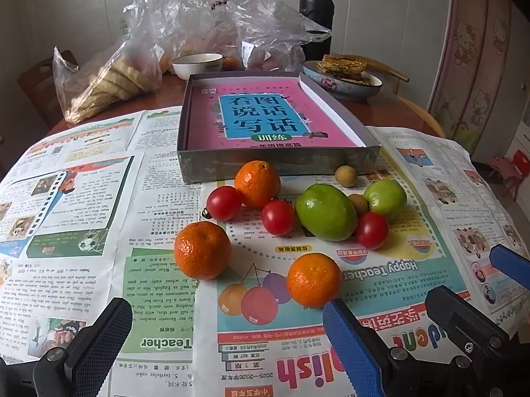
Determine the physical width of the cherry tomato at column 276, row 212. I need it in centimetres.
2.7 centimetres
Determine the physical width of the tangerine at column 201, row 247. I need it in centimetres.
4.0 centimetres
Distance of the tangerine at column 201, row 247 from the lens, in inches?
6.5 inches
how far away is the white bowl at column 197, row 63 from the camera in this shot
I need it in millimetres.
428 millimetres
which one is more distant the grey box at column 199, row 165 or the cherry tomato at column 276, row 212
the grey box
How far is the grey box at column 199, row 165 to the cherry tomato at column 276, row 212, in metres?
0.095 metres
